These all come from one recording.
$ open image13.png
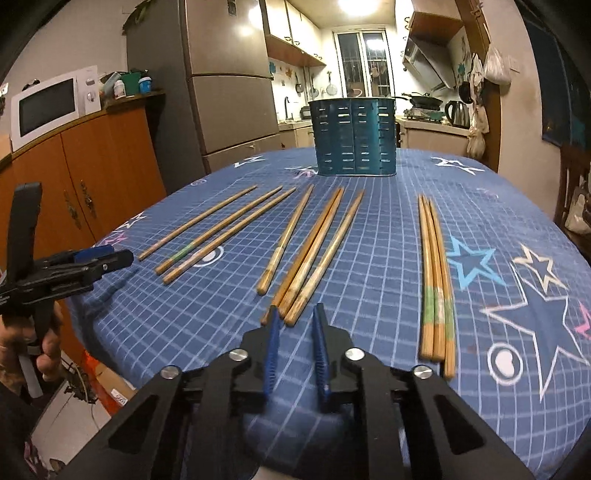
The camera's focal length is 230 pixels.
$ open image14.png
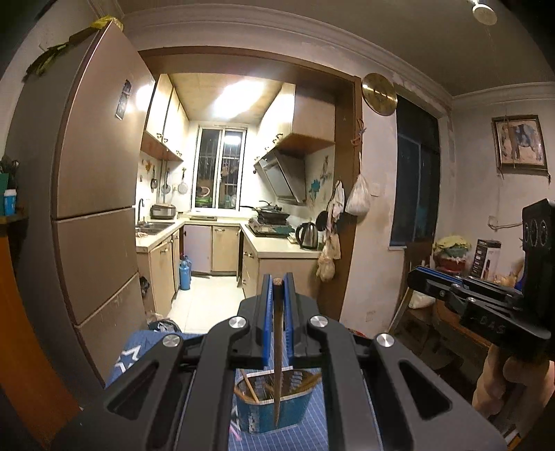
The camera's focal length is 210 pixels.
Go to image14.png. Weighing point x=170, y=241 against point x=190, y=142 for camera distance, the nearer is point x=170, y=241.
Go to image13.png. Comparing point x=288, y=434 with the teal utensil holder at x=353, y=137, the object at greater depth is the teal utensil holder at x=353, y=137.
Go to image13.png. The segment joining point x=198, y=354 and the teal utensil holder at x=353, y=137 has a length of 37 centimetres.
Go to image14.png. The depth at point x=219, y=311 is 203 centimetres.
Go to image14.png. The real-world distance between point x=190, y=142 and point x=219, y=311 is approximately 249 centimetres.
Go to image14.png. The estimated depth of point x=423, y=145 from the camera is 158 centimetres.
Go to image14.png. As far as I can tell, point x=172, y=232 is 205 centimetres from the camera.
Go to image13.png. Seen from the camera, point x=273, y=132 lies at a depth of 114 centimetres.
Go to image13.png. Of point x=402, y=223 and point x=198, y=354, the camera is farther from point x=402, y=223.
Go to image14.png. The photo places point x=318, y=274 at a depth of 151 centimetres.
